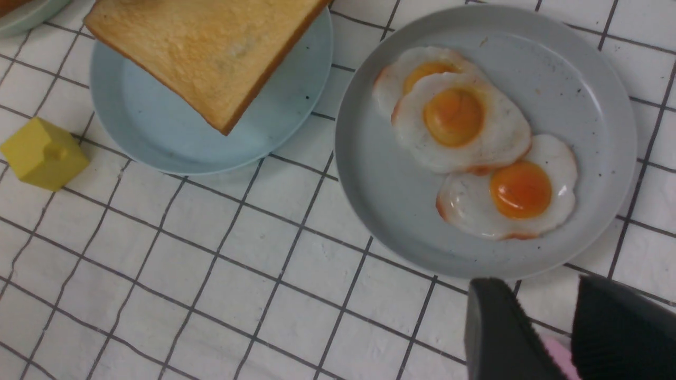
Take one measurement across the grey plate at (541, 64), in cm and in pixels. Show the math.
True size ≈ 19.0 cm
Edge pixels: (336, 136), (636, 147)
Apparent size = sqrt((636 - 336)^2 + (147 - 136)^2) = 300 px
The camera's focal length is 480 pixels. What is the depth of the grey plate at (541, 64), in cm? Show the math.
Distance = focal length * true size / apparent size = 480 * 19.0 / 300 = 30.4 cm
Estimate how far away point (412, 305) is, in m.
0.307
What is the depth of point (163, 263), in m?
0.341
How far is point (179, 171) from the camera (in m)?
0.340
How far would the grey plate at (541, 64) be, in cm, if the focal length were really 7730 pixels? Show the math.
Distance = focal length * true size / apparent size = 7730 * 19.0 / 300 = 489.6 cm
